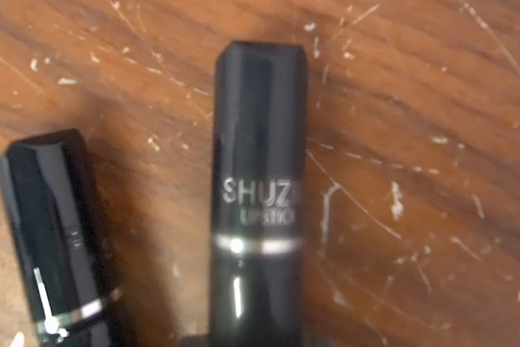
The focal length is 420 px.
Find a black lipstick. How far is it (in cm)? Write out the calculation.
Pixel: (272, 213)
Edge pixels: (211, 247), (301, 248)
Size in pixels = sqrt((301 - 211)^2 + (248 - 247)^2) = 90 px
Real size ≈ 2.0 cm
Depth = focal length * real size / size in pixels = 420 * 2.0 / 90 = 9.3 cm
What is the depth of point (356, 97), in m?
0.104
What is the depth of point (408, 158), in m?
0.101
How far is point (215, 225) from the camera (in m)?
0.093
